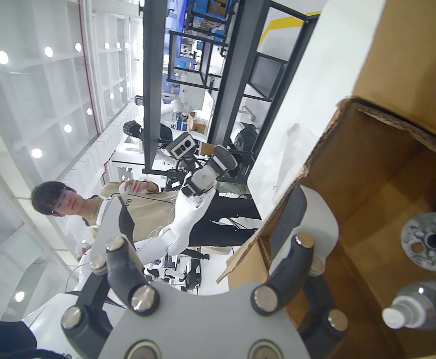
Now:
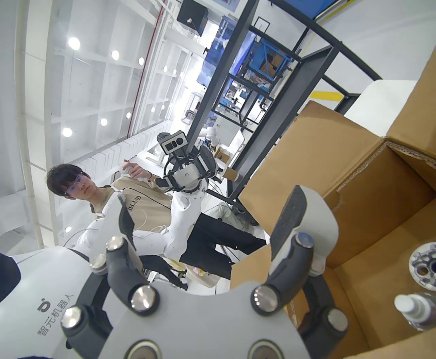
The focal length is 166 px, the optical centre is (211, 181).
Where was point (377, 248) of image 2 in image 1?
[366, 210]
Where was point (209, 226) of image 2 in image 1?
hidden
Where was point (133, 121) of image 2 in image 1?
[97, 116]
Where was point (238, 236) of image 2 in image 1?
[238, 204]
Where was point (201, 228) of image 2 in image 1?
hidden
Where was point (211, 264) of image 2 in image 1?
[220, 238]
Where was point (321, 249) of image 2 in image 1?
on the gripper
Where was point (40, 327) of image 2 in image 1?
out of view
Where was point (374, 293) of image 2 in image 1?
[368, 259]
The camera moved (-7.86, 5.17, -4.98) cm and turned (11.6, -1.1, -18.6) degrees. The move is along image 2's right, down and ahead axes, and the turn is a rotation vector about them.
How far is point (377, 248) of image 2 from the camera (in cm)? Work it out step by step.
Same point in image 1: (366, 210)
Lens distortion: too large to triangulate
Depth ≈ 26.8 cm
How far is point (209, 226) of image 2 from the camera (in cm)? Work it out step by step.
Same point in image 1: hidden, so can't triangulate
Depth ≈ 103.9 cm
